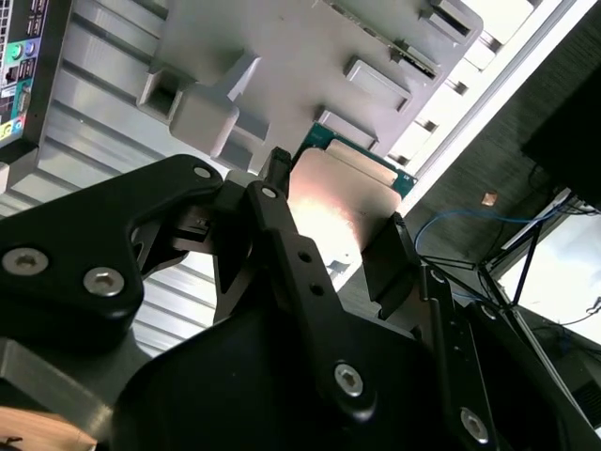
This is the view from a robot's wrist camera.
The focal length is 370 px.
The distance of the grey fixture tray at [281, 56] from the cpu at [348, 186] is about 20.2 cm.
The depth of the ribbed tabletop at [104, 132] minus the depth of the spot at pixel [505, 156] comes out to -89.5 cm.
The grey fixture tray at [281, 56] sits 30.3 cm from the camera.
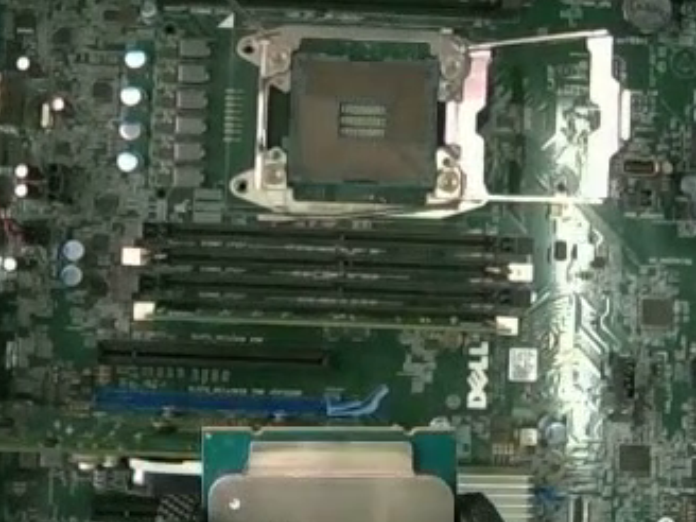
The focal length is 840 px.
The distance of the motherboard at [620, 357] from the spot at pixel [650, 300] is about 2.6 cm.
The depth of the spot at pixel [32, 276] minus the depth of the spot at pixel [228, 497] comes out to 18.7 cm.
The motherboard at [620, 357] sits 34.7 cm from the camera.
